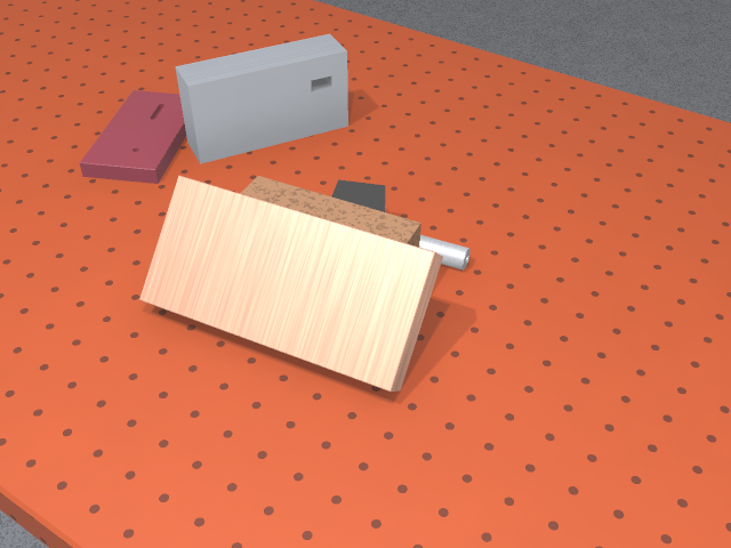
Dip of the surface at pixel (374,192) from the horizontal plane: 0°
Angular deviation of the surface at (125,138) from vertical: 90°
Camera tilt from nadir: 48°
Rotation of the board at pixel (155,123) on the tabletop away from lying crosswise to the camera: 81°
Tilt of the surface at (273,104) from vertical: 0°
